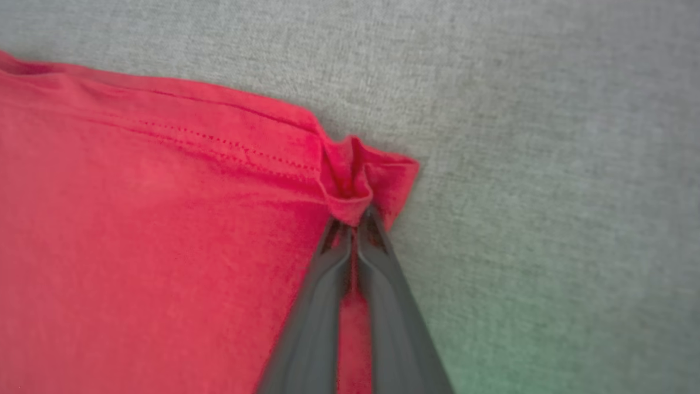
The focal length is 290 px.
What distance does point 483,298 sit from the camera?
9.2cm

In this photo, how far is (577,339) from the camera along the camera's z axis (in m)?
0.089

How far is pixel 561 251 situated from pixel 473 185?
3.4 cm

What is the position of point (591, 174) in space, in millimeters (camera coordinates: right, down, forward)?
(76, -7, 88)

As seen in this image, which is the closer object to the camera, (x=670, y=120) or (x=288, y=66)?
(x=670, y=120)

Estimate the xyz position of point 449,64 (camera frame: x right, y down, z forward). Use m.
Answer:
(0.035, -0.046, 0.099)

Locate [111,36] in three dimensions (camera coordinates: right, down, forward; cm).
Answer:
(-11.6, -7.8, 13.3)

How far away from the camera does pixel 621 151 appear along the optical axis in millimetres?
85

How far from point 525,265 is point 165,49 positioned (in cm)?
17.4

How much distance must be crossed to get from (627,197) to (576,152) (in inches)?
0.80

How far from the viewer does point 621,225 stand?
86 mm

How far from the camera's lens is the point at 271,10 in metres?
0.117

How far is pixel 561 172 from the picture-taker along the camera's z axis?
9.0 centimetres

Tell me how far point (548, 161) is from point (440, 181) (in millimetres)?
35

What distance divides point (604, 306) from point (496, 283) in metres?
0.033

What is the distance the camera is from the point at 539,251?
0.299 ft

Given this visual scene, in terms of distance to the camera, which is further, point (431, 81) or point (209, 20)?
point (209, 20)

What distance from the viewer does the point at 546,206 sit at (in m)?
0.091

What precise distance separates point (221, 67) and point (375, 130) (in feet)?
0.247

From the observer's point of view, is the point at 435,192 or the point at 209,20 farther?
the point at 209,20

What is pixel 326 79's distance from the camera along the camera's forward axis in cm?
11.4
